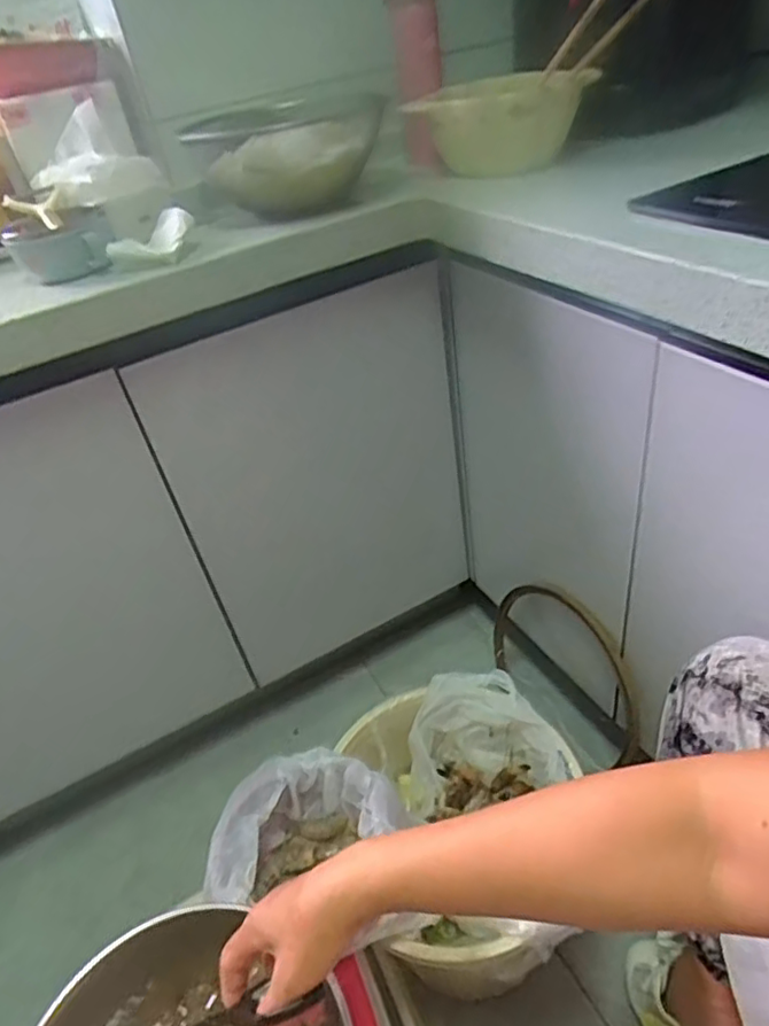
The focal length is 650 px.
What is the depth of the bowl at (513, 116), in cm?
77.8
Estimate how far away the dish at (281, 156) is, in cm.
74.3
